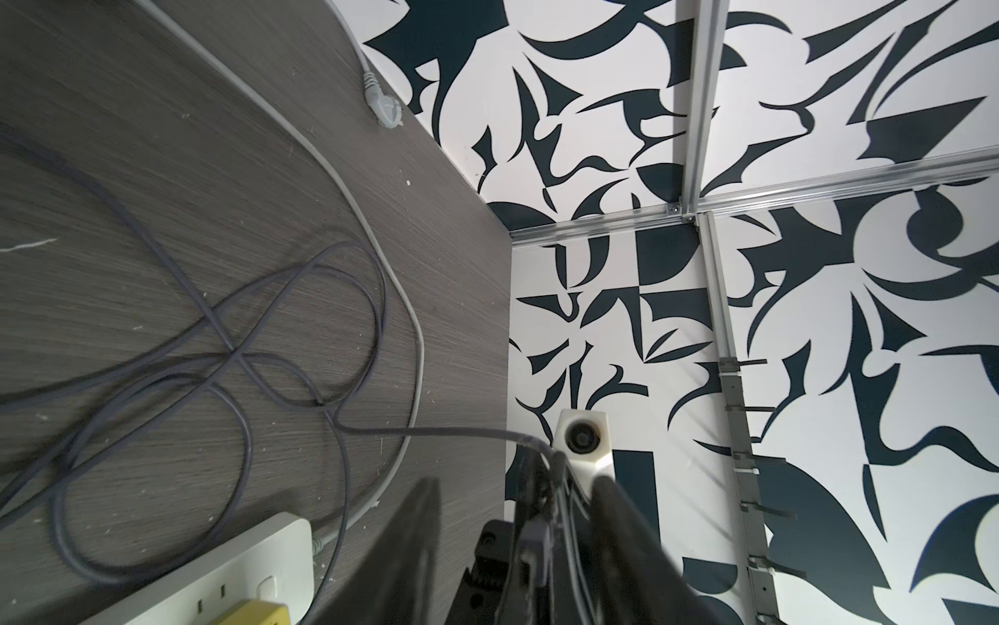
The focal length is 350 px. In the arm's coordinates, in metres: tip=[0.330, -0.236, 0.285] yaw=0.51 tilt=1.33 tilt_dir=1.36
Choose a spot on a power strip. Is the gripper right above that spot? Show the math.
Power strip: pixel (261, 565)
Spot straight below the gripper: (38, 472)
Offset right in the image ≈ 0.115 m
Offset up in the image ≈ -0.065 m
Image right, in the arm's axes = (cos(yaw), sin(yaw)) = (cos(0.51), sin(0.51)) = (0.873, 0.488)
Image up, in the arm's axes = (-sin(yaw), cos(yaw)) = (-0.488, 0.873)
Move = offset right * image right + offset up * image up = 0.115 * (0.873, 0.488) + (-0.065) * (-0.488, 0.873) = (0.132, -0.001) m
Goal = tip + move = (0.330, -0.236) + (0.132, -0.001) = (0.462, -0.237) m
Length of the move = sqrt(0.132^2 + (-0.001)^2) = 0.132 m
Lined up (within 0.02 m)? 0.132 >= 0.02, so no
